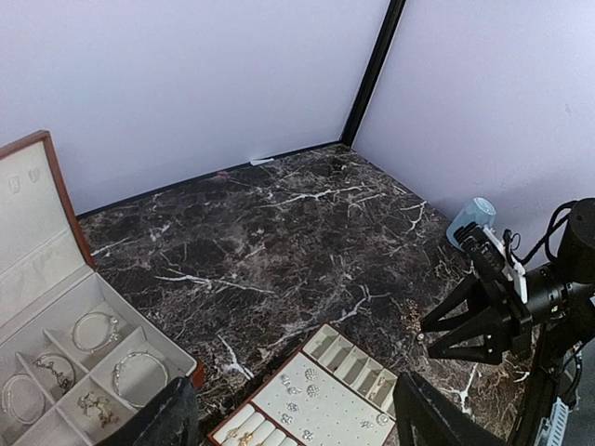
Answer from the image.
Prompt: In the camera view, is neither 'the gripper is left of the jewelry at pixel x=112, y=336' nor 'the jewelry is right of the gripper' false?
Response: no

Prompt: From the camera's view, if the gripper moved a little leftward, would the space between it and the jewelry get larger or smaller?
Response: smaller

